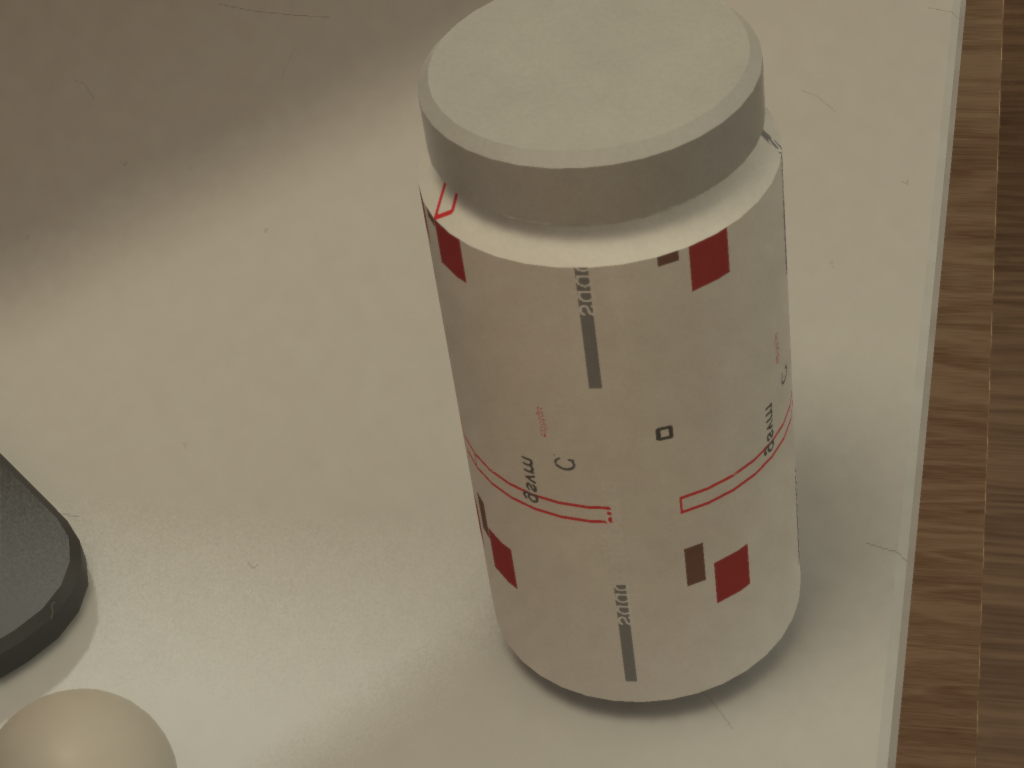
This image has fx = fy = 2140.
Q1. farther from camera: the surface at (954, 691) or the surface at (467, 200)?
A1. The surface at (954, 691).

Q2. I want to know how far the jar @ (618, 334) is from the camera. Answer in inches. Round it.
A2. Around 14 in.

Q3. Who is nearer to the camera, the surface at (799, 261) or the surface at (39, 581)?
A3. The surface at (39, 581).

